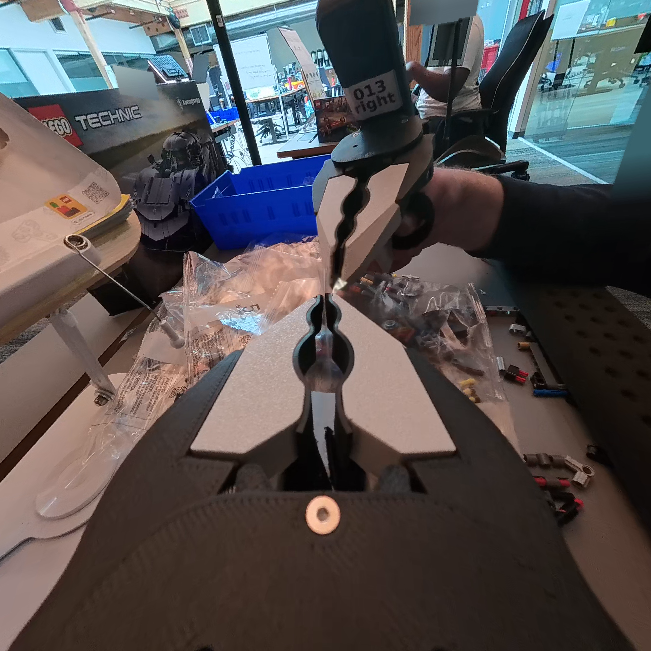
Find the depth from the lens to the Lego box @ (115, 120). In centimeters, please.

37.8 centimeters.

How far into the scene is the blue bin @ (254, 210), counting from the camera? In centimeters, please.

48.9 centimeters.

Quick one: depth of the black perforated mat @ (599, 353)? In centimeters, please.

23.7 centimeters.

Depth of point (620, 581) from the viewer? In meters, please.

0.154 meters.

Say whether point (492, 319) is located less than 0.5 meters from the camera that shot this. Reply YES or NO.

YES.

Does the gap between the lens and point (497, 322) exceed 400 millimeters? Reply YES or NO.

NO.

